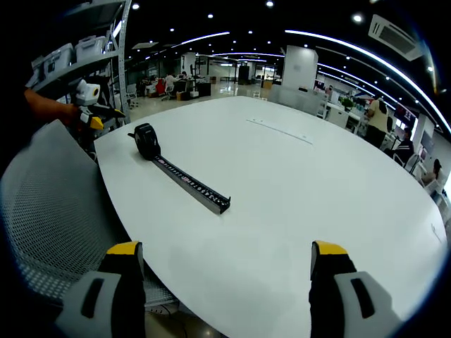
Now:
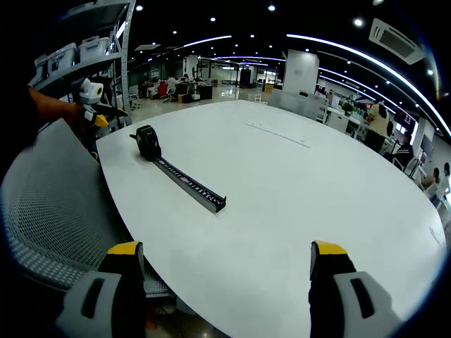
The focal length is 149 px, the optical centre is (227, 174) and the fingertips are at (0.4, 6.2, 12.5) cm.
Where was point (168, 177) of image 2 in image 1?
[169, 176]
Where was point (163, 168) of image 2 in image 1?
[163, 167]
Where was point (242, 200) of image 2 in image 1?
[244, 198]
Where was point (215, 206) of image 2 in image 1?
[219, 207]
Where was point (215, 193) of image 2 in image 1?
[218, 193]
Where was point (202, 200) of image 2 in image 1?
[205, 201]
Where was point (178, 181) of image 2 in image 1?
[179, 181]
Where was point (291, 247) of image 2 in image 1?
[292, 245]
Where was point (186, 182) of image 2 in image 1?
[187, 181]
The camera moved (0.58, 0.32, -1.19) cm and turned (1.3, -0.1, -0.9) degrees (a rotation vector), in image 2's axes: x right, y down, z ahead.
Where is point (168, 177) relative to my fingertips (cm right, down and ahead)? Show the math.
Match in image 1: (169, 176)
Lens distortion: small
With the camera's turn undone = (169, 176) rotated by (-1.3, 0.1, 0.9) degrees = (169, 178)
Shift in x = 169 - 168 = 1 px, too small to triangulate
Depth by eye: about 31.5 cm
Right of the camera: about -13.2 cm
Down from the camera: about 0.7 cm
Offset = (right, down, depth) - fingertips = (-13.2, 0.7, 31.5) - (0.4, 6.2, 12.5) = (-13.6, -5.5, 19.0) cm
Would the fingertips close on that exact spot? no
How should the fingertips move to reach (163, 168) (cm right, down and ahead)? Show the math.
Match in image 1: (163, 167)
Lens distortion: small
With the camera's turn undone = (163, 167) rotated by (-1.3, 0.1, 0.9) degrees = (163, 169)
Shift in y = 169 - 168 = 1 px, too small to triangulate
Depth by eye: about 32.7 cm
Right of the camera: about -15.0 cm
Down from the camera: about -1.3 cm
Offset = (right, down, depth) - fingertips = (-15.0, -1.3, 32.7) - (0.4, 6.2, 12.5) = (-15.4, -7.5, 20.2) cm
Would the fingertips close on that exact spot? no
